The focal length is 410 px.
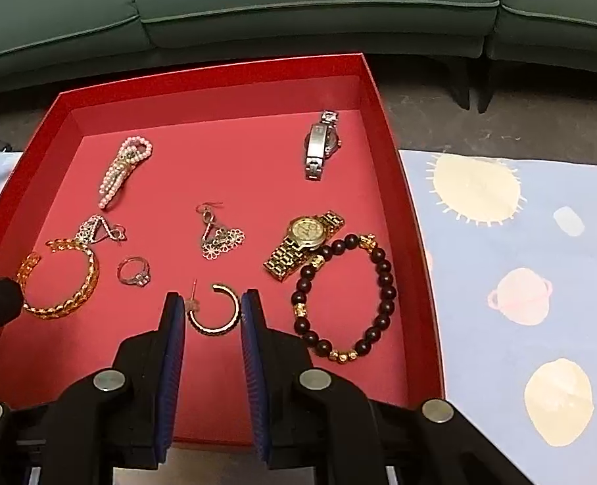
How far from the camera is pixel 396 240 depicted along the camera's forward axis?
0.21 meters

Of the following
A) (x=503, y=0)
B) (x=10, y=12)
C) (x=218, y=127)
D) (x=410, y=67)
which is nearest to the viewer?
(x=218, y=127)

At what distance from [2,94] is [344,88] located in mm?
1462

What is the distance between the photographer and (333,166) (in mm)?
265

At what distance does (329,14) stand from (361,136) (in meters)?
0.48

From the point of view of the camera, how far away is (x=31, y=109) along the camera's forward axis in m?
1.04

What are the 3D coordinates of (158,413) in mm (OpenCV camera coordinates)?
(-26, 36, 74)

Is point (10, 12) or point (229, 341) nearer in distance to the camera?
point (229, 341)

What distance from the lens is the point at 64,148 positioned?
274mm

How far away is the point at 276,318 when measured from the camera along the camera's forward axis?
0.21 m

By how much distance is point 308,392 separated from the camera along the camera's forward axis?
80 millimetres

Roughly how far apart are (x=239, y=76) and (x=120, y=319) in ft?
0.60

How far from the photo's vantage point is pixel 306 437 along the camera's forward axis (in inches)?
2.88

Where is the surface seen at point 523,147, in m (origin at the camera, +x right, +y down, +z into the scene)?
(0.519, -0.191, 0.796)

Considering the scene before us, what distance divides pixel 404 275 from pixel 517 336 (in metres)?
0.07

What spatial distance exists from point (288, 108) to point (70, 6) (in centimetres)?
69.9

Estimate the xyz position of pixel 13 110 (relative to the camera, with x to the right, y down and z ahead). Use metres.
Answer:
(-0.943, -0.436, 1.057)

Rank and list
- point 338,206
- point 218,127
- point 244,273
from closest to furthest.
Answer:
point 244,273 < point 338,206 < point 218,127

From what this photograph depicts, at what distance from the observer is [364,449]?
6.4cm

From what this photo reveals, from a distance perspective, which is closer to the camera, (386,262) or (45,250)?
(386,262)

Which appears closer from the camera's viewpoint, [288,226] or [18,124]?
[288,226]

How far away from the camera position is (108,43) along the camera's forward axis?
69.4cm

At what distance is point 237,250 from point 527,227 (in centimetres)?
18.1
